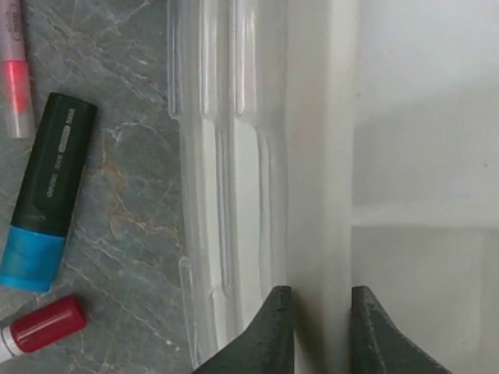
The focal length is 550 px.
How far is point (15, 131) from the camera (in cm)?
28.6
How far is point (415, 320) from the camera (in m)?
0.220
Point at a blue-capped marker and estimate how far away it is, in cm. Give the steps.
Pixel: (51, 174)
Edge pixels: (23, 290), (73, 98)
Apparent span = sqrt((73 - 23)^2 + (290 - 98)^2) = 198 px
Physical span ≈ 10.5 cm
Depth = focal length * physical span / apparent span = 550 * 10.5 / 198 = 29.2 cm
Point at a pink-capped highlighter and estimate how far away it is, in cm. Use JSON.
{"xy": [10, 36], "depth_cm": 27.6}
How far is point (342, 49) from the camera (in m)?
0.126
